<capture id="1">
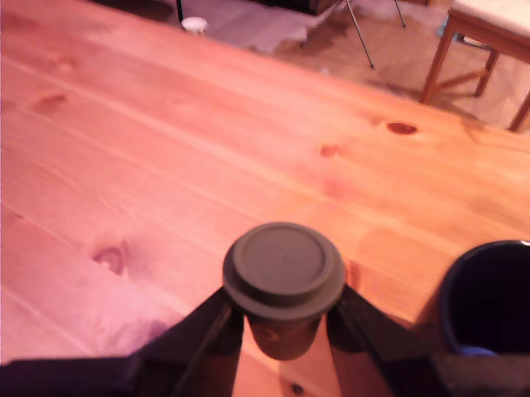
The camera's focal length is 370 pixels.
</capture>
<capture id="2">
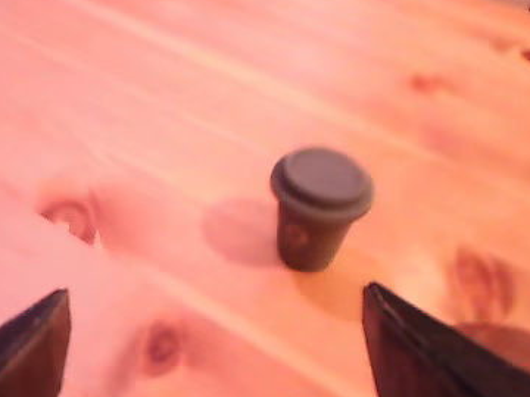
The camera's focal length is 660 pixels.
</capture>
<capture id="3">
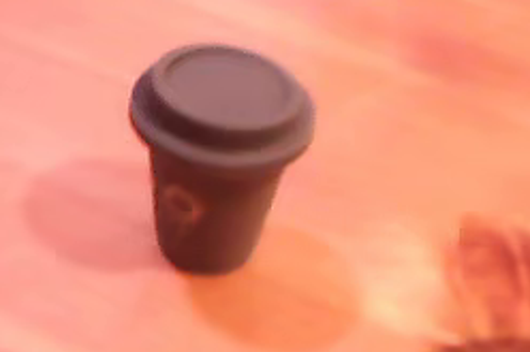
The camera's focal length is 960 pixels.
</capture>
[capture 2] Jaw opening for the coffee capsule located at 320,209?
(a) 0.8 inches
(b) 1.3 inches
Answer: (b) 1.3 inches
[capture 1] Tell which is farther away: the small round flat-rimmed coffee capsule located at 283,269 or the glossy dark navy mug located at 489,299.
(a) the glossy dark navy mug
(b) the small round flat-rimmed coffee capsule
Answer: (a) the glossy dark navy mug
